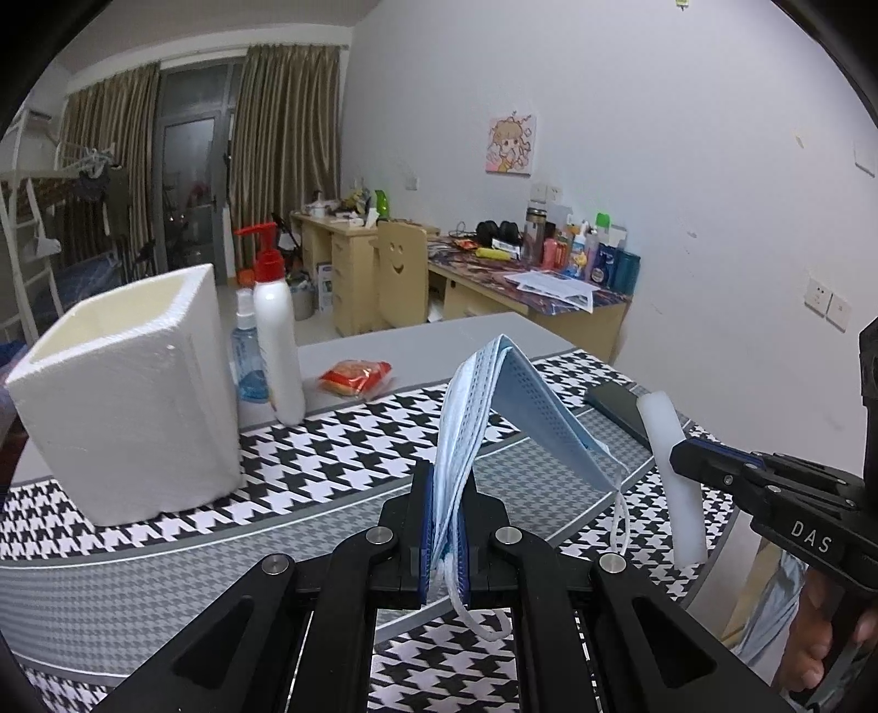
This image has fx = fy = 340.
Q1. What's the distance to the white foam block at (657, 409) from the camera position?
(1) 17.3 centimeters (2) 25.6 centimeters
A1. 1

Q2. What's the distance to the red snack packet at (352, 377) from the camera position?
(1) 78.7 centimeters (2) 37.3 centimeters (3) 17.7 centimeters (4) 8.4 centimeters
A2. 2

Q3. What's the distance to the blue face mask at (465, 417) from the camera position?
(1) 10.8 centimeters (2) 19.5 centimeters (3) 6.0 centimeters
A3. 1

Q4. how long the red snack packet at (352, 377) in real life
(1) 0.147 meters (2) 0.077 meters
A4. 2

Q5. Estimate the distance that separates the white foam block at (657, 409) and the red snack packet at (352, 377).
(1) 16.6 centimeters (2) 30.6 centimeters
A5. 2

